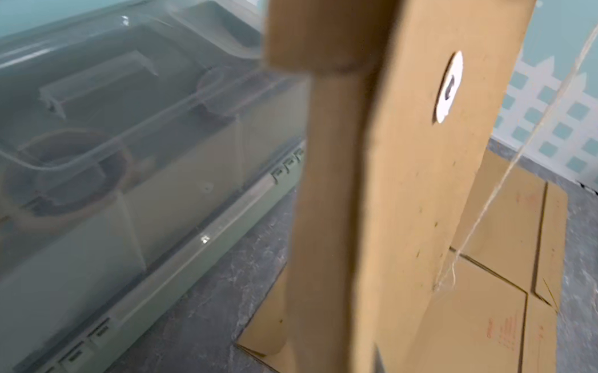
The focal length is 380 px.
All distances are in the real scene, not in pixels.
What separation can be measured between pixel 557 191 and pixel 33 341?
721 millimetres

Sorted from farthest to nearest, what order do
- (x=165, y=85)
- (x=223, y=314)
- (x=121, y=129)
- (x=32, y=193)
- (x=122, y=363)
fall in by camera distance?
(x=223, y=314)
(x=122, y=363)
(x=165, y=85)
(x=121, y=129)
(x=32, y=193)

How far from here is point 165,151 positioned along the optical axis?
0.307 meters

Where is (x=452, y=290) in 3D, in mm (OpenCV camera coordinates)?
(203, 126, 494)

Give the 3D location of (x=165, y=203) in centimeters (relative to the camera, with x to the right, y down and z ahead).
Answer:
(-10.2, 1.1, 31.9)

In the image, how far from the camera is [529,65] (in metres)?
0.660

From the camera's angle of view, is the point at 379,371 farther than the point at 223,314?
No

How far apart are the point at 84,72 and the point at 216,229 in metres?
0.167

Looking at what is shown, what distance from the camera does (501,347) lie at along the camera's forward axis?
17.91 inches

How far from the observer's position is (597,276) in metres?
0.537

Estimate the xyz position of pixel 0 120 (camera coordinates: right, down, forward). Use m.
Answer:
(-0.203, -0.045, 0.291)

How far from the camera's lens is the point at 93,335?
31.0cm

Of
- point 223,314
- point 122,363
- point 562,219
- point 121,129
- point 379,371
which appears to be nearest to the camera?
point 379,371

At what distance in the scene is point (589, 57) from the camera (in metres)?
0.593

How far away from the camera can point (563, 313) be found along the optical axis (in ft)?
1.621

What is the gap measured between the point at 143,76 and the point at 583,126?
747 mm

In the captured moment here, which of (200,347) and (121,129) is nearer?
(121,129)

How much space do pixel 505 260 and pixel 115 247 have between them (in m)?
0.490

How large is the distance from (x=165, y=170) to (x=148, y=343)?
0.203 meters

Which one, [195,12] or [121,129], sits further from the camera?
[195,12]

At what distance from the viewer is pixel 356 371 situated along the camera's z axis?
0.064 meters

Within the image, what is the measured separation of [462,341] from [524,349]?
79mm

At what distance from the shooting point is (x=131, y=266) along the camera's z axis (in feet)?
1.055
